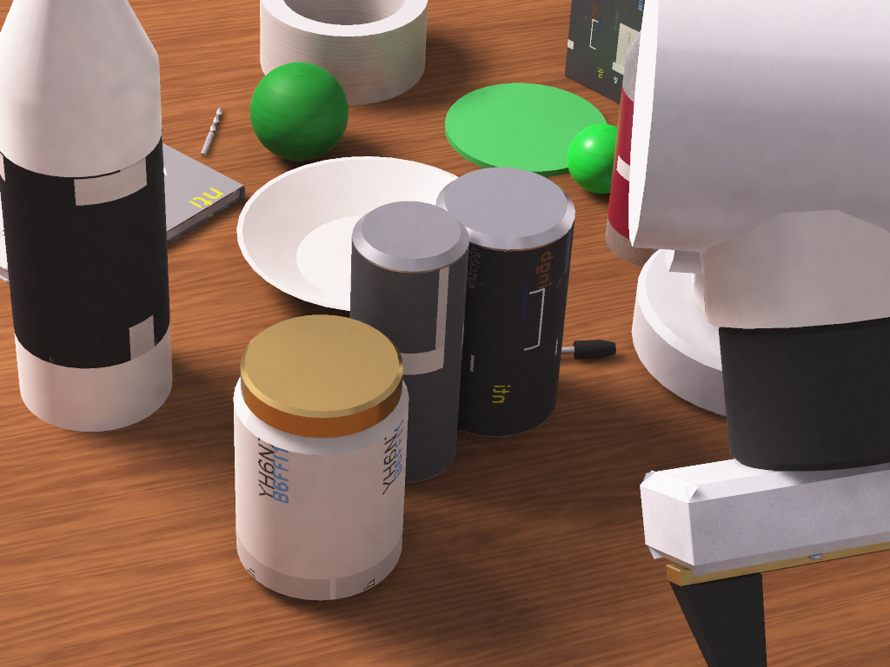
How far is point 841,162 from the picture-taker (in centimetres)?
69.6

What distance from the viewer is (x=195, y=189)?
47.28 inches

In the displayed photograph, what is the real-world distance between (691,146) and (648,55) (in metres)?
0.049

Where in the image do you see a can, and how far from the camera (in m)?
(417, 315), 0.961 m

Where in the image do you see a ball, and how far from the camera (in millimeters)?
[299, 111], 1206 millimeters

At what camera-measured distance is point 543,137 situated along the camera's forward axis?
126.9cm

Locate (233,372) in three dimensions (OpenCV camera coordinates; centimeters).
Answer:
(-10.8, 2.0, 109.0)

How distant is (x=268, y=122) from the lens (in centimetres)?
121.2

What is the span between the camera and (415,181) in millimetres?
1203

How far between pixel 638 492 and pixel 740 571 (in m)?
0.291

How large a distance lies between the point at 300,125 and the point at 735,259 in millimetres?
525

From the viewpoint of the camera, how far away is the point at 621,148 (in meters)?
1.148

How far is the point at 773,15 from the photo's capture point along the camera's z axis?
699 millimetres

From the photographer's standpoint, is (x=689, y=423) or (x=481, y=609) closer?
(x=481, y=609)

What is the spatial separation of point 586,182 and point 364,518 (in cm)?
34.6

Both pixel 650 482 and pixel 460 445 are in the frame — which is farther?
pixel 460 445

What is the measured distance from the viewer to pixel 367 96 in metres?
1.294

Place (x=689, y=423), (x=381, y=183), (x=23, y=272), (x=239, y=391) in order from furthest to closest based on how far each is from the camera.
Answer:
(x=381, y=183) > (x=689, y=423) > (x=23, y=272) > (x=239, y=391)

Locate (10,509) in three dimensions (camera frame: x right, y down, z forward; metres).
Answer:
(-0.203, 0.082, 1.003)
